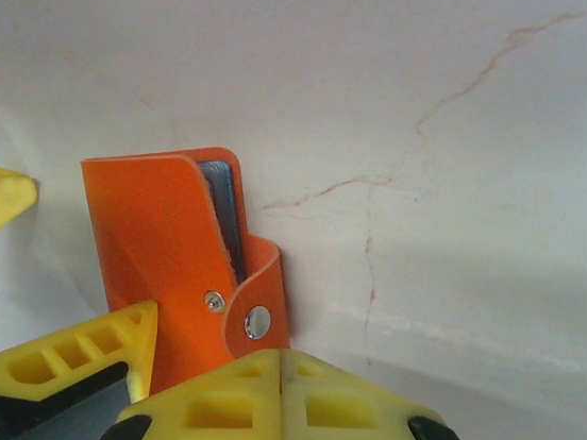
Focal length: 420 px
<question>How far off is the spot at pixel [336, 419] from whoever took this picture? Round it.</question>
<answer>7 cm</answer>
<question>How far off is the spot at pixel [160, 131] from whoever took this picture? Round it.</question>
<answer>15 cm</answer>
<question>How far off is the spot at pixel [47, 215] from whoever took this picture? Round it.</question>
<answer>20 cm</answer>
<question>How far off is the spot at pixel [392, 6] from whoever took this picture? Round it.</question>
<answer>11 cm</answer>
